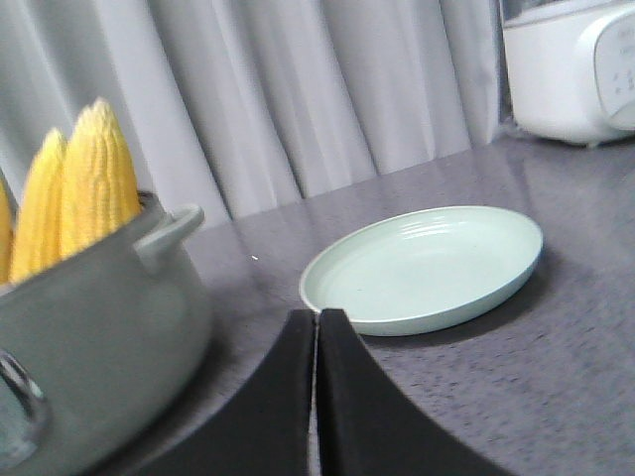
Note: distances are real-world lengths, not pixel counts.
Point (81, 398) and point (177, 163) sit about 52 cm from each other.
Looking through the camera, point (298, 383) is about 8 cm away.
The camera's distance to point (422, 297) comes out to 39 cm.
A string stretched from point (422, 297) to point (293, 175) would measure 45 cm.
